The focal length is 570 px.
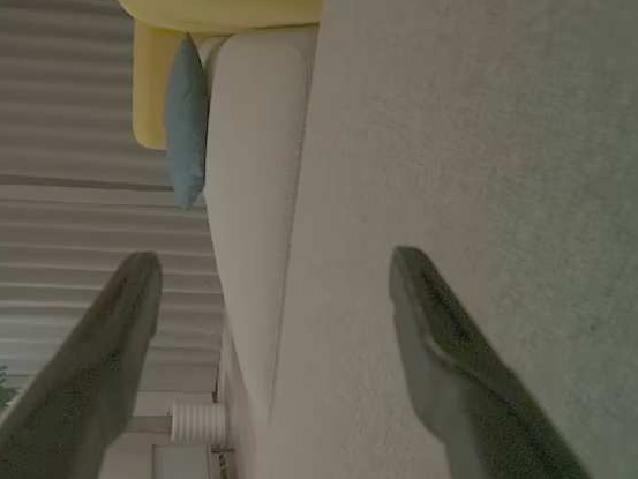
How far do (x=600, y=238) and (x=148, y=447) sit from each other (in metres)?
4.069

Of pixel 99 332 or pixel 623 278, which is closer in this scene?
pixel 99 332

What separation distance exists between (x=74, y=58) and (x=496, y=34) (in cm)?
385.5

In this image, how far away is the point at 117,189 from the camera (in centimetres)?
381.8

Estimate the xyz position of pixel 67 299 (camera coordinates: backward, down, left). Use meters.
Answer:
(-4.004, 0.438, 1.833)

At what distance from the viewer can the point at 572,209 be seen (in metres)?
0.160

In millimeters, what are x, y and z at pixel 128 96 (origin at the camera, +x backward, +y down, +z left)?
(-3649, -953, 1265)

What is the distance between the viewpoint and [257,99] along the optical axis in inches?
32.38

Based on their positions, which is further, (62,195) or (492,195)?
(62,195)

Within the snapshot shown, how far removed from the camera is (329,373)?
0.329 metres

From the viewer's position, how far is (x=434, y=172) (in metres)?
0.223

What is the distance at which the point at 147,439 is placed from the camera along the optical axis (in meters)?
3.791

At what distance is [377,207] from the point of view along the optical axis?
0.272 metres

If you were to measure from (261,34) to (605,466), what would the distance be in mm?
966

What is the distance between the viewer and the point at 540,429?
0.073 m

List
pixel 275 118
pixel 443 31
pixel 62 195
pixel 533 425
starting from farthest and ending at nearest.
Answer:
1. pixel 62 195
2. pixel 275 118
3. pixel 443 31
4. pixel 533 425

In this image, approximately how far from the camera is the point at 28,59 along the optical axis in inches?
135.50

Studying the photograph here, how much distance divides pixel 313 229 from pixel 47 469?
32.1cm

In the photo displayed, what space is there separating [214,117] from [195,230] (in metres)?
2.604

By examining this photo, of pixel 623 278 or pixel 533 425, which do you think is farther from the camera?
pixel 623 278

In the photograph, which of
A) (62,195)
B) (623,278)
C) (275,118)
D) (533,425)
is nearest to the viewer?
(533,425)

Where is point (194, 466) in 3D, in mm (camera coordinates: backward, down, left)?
(-3217, 1295, 713)

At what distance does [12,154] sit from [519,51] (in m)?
4.064
